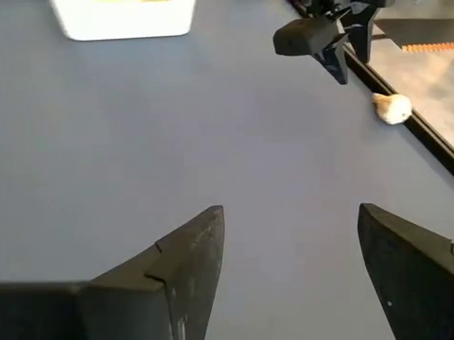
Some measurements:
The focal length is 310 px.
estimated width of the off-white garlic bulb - 4.9 centimetres
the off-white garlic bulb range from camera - 44.3 centimetres
